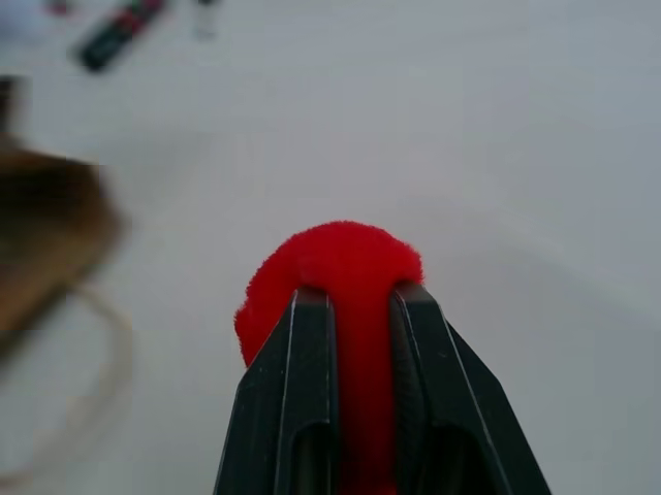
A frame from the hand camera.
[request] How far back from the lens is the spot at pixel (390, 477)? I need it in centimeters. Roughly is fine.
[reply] About 7 cm.
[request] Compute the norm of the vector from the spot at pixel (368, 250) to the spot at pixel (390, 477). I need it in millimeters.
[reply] approx 43 mm
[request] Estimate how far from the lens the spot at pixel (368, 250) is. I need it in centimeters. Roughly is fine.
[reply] Somewhere near 9 cm.
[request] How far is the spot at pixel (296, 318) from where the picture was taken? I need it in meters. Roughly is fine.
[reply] Roughly 0.07 m from the viewpoint.
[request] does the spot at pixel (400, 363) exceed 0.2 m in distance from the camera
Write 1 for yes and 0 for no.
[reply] 0
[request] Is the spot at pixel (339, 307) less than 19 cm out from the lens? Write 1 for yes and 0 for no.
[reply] 1
